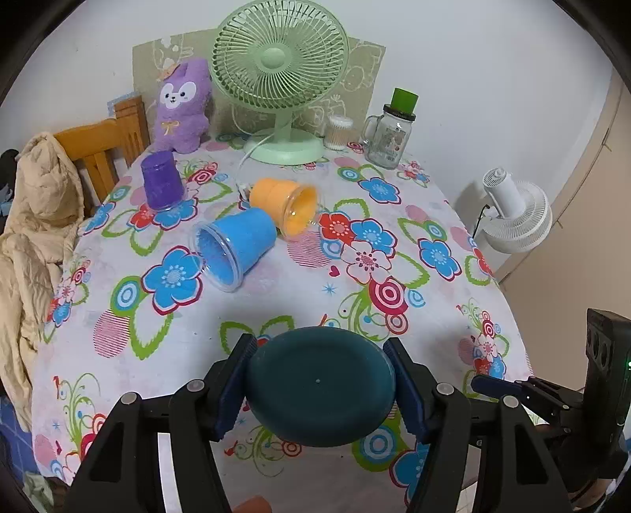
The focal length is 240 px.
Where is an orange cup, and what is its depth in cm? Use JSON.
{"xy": [286, 206], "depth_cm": 26.8}
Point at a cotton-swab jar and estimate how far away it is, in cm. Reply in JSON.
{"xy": [338, 131], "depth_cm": 47.3}
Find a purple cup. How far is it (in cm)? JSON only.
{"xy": [161, 180], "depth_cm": 27.5}
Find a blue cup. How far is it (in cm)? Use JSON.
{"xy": [232, 246], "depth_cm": 21.0}
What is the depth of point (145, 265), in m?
0.251
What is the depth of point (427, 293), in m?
0.297
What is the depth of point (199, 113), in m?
0.382
